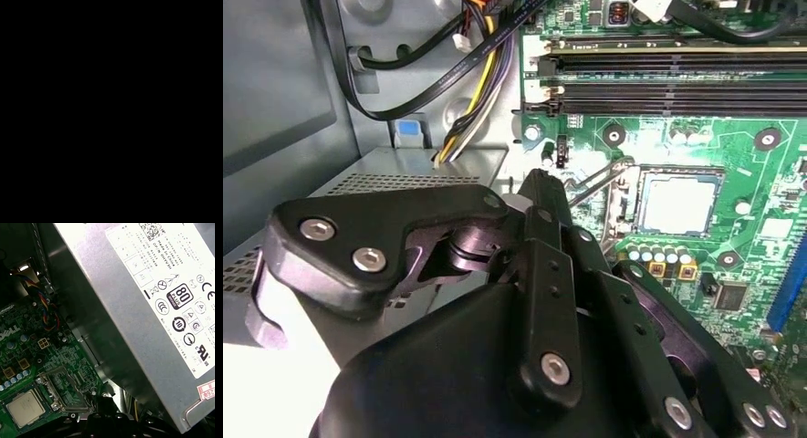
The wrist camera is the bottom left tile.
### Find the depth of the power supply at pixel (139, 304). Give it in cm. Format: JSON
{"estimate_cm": 8.0}

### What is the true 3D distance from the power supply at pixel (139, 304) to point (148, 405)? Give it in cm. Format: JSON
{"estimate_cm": 6.1}

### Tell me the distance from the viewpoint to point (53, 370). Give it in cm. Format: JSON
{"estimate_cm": 20.2}

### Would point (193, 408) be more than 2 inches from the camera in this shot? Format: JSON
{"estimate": true}

